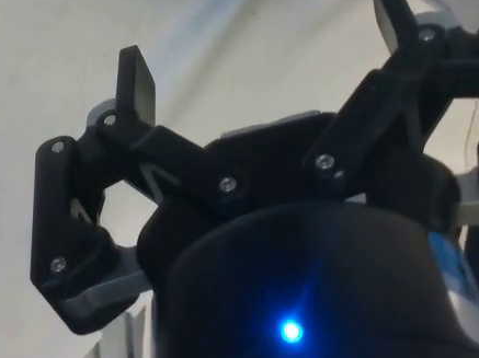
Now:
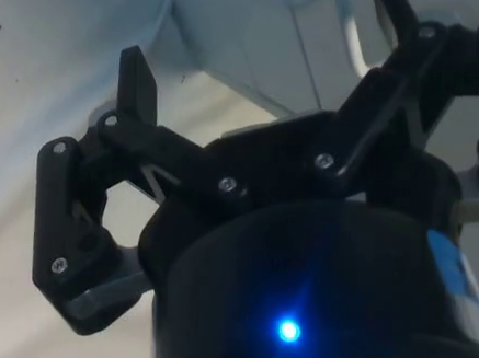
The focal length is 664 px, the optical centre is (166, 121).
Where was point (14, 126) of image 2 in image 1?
[167, 33]
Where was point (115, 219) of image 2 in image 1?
[277, 104]
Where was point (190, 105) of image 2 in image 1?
out of view
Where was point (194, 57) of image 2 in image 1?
out of view
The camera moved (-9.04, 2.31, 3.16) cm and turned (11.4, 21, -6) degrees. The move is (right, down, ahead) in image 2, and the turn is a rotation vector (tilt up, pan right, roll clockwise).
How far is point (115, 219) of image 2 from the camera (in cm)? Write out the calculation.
Same point in image 1: (277, 104)
Lens distortion: small
With the camera's turn undone = (277, 104) rotated by (-11.4, -21, 6) degrees = (24, 238)
Shift in x = 24 - 115 = -91 px
Pixels from centre = 24 - 166 = -142 px
Depth = (focal length * move right - pixels from centre * move ahead) / shift = (664 * (-9.04) - (-142) * 3.16) / (-91) = (-6002.56 - (-448.72)) / (-91) = -5553.84 / (-91) = 61.0 cm
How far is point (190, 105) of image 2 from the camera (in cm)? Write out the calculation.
Same point in image 1: out of view, so can't triangulate
Estimated depth ≈ 59.8 cm
